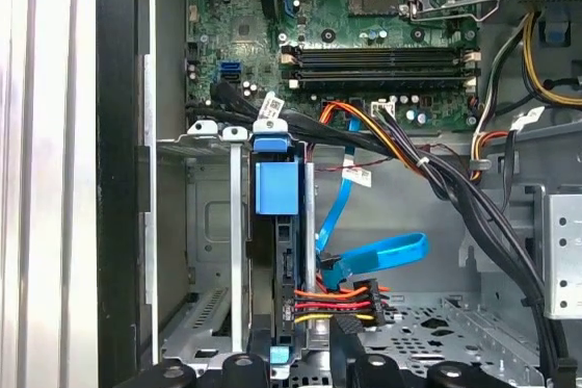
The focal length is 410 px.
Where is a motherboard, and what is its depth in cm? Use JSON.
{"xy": [312, 11], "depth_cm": 34.8}
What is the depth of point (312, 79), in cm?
31.3
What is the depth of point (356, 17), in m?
0.347
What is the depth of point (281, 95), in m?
0.347
